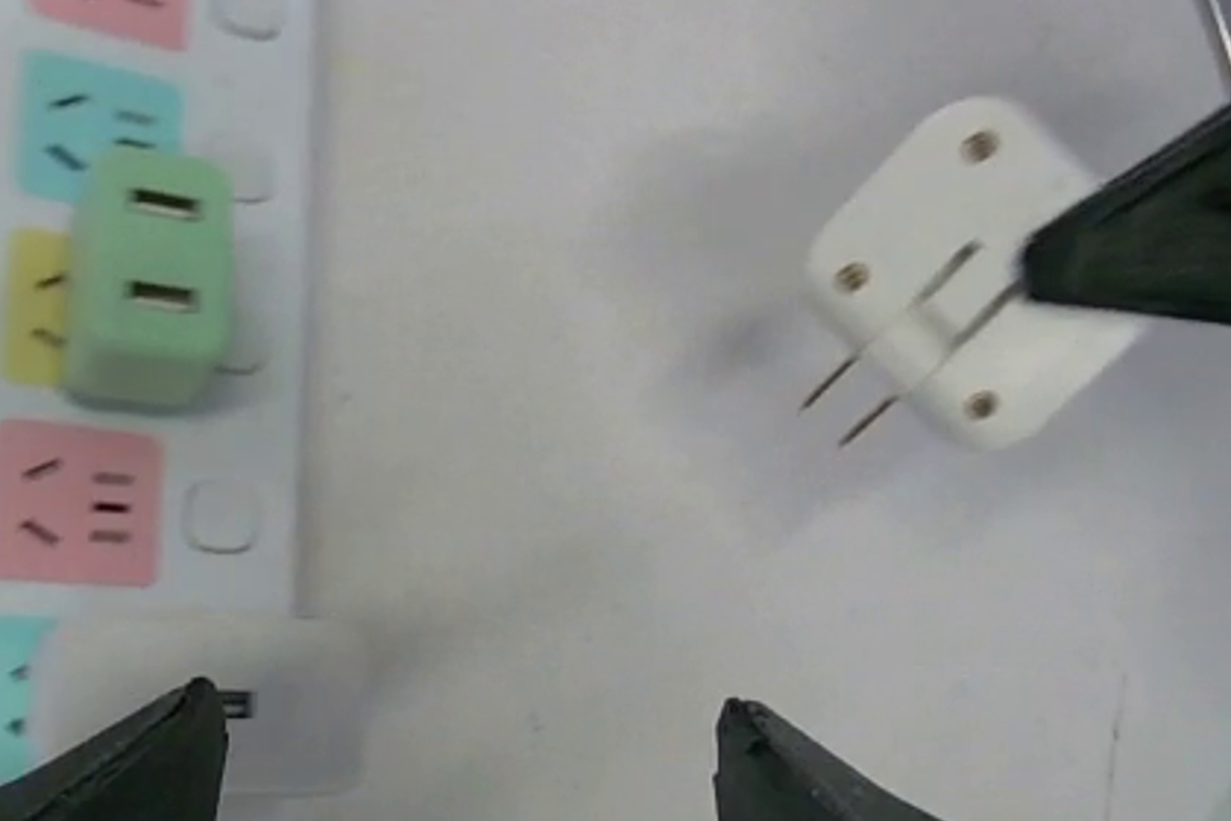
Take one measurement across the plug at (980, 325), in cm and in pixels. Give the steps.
Real span ≈ 6.6 cm
Opposite edges: (852, 197), (1062, 407)
Apparent span = √((1062 − 852)² + (407 − 197)²) = 297 px
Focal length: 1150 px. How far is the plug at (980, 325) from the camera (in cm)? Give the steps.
Distance from the camera = focal length × real span / apparent span = 1150 × 6.6 / 297 = 25.6 cm
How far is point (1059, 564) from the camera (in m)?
0.44
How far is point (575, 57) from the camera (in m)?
0.36
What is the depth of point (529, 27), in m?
0.35
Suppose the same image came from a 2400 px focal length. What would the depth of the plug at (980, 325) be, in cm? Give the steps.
Distance from the camera = focal length × real span / apparent span = 2400 × 6.6 / 297 = 53.3 cm
